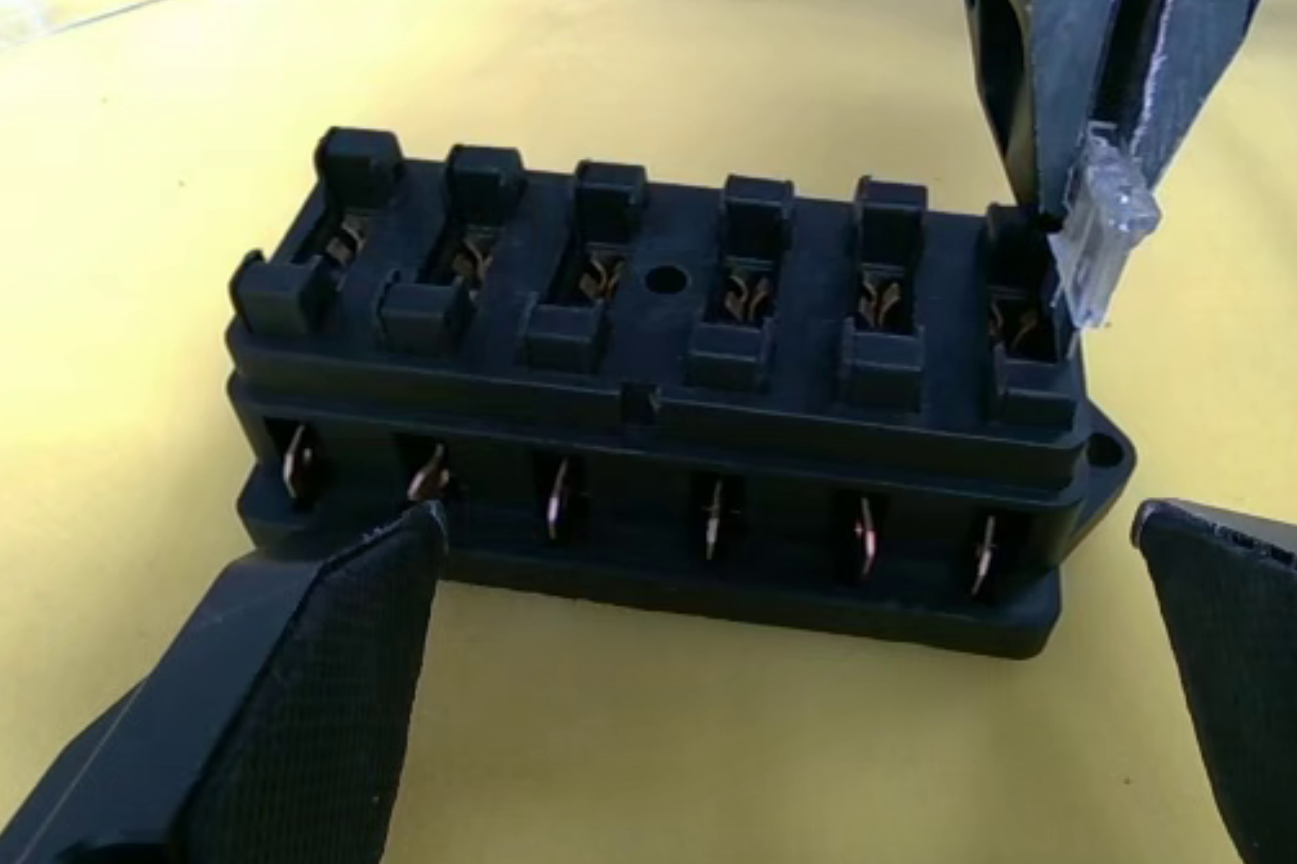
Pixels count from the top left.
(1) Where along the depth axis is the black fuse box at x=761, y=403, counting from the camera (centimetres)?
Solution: 10.3 cm
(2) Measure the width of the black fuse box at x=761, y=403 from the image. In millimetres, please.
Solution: 50 mm
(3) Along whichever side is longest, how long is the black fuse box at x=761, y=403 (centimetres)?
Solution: 10.3 cm
